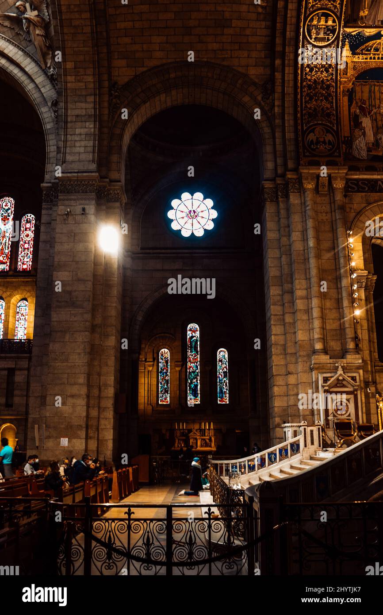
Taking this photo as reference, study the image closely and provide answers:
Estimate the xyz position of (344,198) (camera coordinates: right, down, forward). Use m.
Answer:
(5.00, -3.54, 17.20)

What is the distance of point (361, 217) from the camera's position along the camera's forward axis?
17266 mm

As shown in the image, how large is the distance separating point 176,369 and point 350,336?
48.1 ft

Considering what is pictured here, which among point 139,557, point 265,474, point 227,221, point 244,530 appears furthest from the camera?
point 227,221

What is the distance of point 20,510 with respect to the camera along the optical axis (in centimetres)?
648

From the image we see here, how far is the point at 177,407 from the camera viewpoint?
2808cm

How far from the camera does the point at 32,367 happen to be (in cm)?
1700

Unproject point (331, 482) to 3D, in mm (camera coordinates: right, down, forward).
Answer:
(2167, 2700, 8133)

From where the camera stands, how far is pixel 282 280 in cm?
1678

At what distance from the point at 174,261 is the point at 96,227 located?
9124mm

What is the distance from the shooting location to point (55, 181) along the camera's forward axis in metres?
17.7

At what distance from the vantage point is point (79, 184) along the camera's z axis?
17.3 metres

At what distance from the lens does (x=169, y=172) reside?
2645 centimetres

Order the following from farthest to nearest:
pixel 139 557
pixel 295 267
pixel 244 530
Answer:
pixel 295 267 → pixel 244 530 → pixel 139 557

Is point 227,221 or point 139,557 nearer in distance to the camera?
point 139,557

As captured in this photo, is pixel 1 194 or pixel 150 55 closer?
pixel 150 55

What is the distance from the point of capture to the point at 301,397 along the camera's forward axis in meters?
15.5

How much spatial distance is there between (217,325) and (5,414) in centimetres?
1224

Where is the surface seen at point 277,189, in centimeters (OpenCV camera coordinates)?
(284, -391, 1748)

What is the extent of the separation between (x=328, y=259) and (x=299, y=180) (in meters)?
2.81

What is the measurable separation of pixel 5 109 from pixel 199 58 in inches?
444

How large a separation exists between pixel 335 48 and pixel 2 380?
717 inches

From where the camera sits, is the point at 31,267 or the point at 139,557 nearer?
the point at 139,557
